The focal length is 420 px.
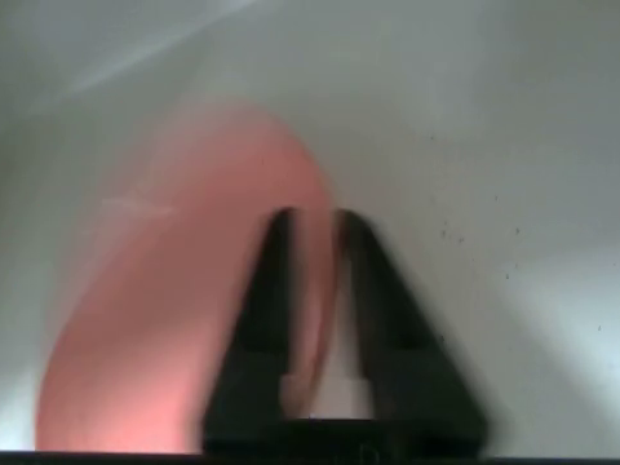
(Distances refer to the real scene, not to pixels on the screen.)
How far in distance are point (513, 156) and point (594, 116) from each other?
0.04 metres

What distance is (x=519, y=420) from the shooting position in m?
0.13

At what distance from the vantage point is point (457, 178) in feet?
0.67

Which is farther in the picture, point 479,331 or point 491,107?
point 491,107

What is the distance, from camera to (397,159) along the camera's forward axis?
0.23 meters

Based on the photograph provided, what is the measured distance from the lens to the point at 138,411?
0.16m

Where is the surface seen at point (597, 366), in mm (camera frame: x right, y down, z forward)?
(86, 40, 130)

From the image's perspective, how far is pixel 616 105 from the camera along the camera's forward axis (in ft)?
0.63

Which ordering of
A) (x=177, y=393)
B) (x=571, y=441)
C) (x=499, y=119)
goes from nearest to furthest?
(x=571, y=441) → (x=177, y=393) → (x=499, y=119)

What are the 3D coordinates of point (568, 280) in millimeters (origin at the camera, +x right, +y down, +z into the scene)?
(89, 17, 150)

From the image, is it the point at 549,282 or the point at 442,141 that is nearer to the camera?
the point at 549,282

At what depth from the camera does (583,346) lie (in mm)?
135

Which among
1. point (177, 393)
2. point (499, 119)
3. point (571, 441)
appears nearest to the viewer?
point (571, 441)

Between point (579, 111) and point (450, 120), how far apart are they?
2.28 inches

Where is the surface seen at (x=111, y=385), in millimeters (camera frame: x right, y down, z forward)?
(-84, 65, 173)

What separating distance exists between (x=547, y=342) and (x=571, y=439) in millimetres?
29

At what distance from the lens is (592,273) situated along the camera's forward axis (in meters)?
0.15

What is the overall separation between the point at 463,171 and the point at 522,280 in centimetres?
6.7

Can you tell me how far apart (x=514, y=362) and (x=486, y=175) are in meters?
0.09

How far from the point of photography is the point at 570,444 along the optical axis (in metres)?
0.12

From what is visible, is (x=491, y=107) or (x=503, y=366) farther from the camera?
(x=491, y=107)

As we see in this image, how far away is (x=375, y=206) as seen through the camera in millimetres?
214

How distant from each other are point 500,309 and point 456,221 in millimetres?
47
